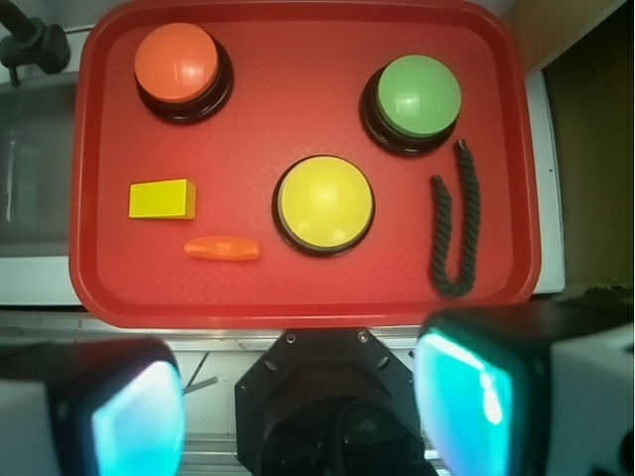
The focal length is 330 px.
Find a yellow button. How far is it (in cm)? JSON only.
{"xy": [324, 193], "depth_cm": 26.1}
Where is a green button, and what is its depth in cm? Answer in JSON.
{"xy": [418, 89], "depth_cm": 26.1}
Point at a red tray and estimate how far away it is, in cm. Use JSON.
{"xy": [305, 57], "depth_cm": 30.2}
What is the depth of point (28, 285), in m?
0.30
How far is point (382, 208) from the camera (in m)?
0.30
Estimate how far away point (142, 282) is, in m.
0.29
